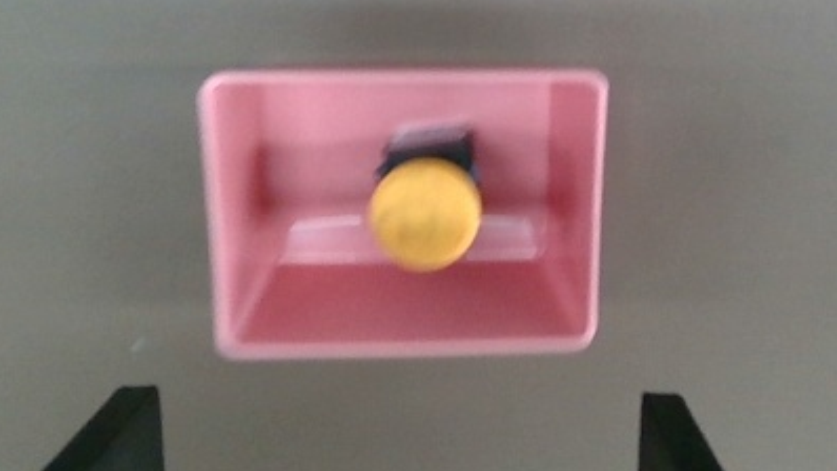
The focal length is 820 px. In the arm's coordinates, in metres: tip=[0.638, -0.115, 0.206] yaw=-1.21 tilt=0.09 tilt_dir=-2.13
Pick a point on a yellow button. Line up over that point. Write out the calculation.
Yellow button: at (425, 202)
Spot straight below the gripper: (407, 220)
Error right in the image ≈ 0.007 m
Error up in the image ≈ 0.006 m
Image right, in the arm's axes = (cos(yaw), sin(yaw)) = (cos(-1.21), sin(-1.21)) = (0.353, -0.936)
Image up, in the arm's axes = (-sin(yaw), cos(yaw)) = (0.936, 0.353)
Move = error right × image right + error up × image up = 0.007 × (0.353, -0.936) + 0.006 × (0.936, 0.353) = (0.008, -0.004) m
New position = tip + move = (0.638, -0.115) + (0.008, -0.004) = (0.646, -0.119) m
Length of the move = √(0.008² + (-0.004)²) = 0.009 m
Already lined up (within 0.02 m)? 0.009 < 0.02, so yes
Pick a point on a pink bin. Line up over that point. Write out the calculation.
Pink bin: at (310, 287)
Spot straight below the gripper: (407, 220)
Error right in the image ≈ -0.043 m
Error up in the image ≈ -0.050 m
Image right, in the arm's axes = (cos(yaw), sin(yaw)) = (cos(-1.21), sin(-1.21)) = (0.353, -0.936)
Image up, in the arm's axes = (-sin(yaw), cos(yaw)) = (0.936, 0.353)
Move = error right × image right + error up × image up = -0.043 × (0.353, -0.936) + (-0.050) × (0.936, 0.353) = (-0.062, 0.023) m
New position = tip + move = (0.638, -0.115) + (-0.062, 0.023) = (0.576, -0.092) m
Length of the move = √((-0.062)² + 0.023²) = 0.066 m
Already lined up (within 0.02 m)? 0.066 ≥ 0.02, so no
